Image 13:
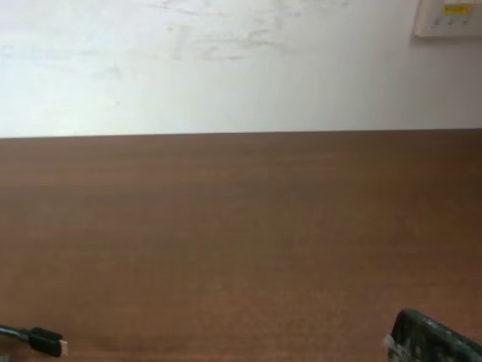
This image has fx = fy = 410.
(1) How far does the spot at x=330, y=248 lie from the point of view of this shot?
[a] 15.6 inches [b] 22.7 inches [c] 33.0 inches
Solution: [a]
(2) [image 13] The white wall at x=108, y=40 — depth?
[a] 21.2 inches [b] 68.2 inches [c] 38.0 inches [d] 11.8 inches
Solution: [a]
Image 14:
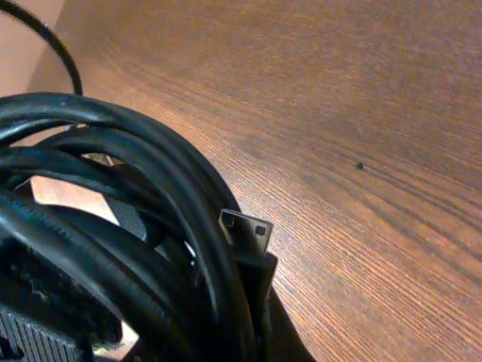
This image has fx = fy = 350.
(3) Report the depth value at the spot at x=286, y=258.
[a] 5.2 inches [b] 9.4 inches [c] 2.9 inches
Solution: [b]
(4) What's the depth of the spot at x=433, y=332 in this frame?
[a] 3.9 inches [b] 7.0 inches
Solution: [b]
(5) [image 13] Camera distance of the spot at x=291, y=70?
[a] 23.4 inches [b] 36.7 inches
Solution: [a]
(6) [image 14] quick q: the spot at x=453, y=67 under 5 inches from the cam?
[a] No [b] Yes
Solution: [a]
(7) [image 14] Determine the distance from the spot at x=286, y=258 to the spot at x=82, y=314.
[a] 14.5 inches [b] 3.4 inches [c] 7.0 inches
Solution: [c]
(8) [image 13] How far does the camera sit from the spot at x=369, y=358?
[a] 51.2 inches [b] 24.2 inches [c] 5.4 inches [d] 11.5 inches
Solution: [d]
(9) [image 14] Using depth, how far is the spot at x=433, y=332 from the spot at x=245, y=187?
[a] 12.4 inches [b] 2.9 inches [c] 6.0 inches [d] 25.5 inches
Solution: [c]
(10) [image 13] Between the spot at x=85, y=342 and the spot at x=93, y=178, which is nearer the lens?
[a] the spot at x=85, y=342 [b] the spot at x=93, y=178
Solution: [a]
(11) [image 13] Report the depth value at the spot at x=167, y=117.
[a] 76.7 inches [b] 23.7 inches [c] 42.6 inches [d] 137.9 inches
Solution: [b]
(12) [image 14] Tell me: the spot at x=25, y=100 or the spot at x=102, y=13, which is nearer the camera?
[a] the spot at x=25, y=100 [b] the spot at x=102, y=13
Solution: [a]
